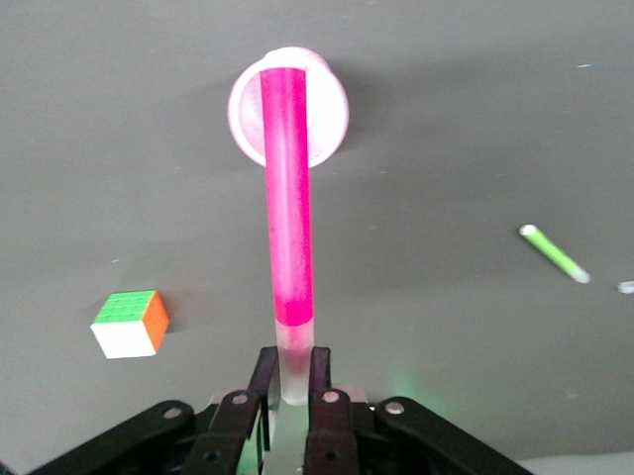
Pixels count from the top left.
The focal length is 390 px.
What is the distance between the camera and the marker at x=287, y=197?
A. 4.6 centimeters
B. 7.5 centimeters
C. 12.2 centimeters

C

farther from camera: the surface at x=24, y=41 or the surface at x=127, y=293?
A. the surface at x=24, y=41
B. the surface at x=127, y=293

B

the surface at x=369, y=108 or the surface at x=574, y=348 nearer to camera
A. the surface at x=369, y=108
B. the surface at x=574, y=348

A

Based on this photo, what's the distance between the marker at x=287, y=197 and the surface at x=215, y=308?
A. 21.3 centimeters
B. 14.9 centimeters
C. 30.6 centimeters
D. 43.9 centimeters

D

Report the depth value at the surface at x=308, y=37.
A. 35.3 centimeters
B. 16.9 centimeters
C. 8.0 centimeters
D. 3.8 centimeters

A

